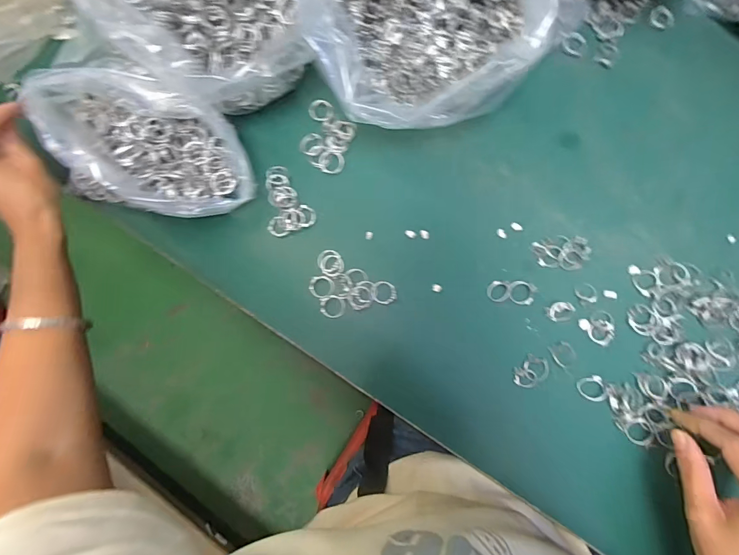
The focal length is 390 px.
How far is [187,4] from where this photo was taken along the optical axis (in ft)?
1.080

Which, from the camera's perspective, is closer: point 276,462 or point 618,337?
point 618,337

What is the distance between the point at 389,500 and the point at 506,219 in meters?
0.298

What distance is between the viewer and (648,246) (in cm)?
35.7

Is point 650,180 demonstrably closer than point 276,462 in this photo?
Yes

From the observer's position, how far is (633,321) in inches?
13.62

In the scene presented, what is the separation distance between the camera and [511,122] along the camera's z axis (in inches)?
15.03

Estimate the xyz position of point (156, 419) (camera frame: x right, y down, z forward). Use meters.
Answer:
(-0.591, 0.392, 1.071)

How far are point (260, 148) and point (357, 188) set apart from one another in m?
0.111

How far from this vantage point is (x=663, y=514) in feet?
1.046

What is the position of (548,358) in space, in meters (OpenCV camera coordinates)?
(0.161, 0.073, 0.346)

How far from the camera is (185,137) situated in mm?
367

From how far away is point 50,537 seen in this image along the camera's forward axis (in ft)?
0.735

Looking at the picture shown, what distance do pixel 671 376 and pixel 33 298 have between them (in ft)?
1.817

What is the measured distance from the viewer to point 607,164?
371 mm

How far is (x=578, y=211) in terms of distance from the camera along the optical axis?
366 mm

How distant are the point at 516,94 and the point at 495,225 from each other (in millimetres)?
134

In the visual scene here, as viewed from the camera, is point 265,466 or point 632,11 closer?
point 632,11

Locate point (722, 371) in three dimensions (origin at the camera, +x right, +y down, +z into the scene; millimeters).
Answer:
(307, 82, 335)

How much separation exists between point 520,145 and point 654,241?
0.152m

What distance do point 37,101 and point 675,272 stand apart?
551mm

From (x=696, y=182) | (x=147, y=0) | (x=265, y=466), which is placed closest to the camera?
(x=147, y=0)

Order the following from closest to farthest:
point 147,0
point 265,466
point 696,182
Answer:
point 147,0, point 696,182, point 265,466
